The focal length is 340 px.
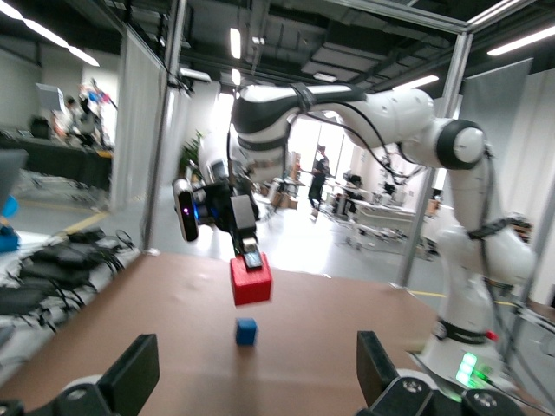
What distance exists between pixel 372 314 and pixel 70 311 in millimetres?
981

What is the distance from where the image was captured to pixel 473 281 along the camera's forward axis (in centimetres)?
88.8

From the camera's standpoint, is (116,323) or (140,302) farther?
(140,302)

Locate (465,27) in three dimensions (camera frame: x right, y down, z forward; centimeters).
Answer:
(80.0, -80.0, 144.1)

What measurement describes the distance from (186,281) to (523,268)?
1.040 metres

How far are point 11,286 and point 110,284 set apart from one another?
25.6 centimetres

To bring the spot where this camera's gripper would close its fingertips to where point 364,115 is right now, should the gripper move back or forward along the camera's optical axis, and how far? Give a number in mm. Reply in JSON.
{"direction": "forward", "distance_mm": 476}

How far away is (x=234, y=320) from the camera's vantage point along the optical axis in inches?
39.92

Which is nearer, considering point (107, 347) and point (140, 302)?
point (107, 347)

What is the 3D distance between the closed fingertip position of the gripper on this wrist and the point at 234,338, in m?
0.804

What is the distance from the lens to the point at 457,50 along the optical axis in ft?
4.828

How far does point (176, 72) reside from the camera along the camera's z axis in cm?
130.7

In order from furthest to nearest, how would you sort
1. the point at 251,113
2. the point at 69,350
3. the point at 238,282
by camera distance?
the point at 69,350 → the point at 251,113 → the point at 238,282

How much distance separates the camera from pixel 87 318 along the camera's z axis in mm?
874

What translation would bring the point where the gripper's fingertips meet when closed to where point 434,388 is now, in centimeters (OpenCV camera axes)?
(5.9, -0.7, -6.0)

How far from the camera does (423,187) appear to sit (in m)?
1.650

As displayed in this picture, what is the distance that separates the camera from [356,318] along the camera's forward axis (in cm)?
118.4

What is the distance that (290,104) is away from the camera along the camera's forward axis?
0.579 metres

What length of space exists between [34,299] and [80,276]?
18.1cm

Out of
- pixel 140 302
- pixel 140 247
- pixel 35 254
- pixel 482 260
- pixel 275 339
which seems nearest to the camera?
pixel 482 260

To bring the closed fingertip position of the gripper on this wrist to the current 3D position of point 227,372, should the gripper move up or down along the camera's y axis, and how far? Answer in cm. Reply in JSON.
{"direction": "down", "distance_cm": 30.4}

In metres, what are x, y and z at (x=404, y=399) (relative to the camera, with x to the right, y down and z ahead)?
(0.037, 0.055, 0.099)

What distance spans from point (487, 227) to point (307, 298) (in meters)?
0.690

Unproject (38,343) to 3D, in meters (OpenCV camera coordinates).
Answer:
(-0.533, 0.291, 0.735)

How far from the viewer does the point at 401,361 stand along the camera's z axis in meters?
0.948

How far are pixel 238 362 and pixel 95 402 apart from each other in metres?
0.774

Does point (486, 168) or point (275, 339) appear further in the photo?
point (275, 339)
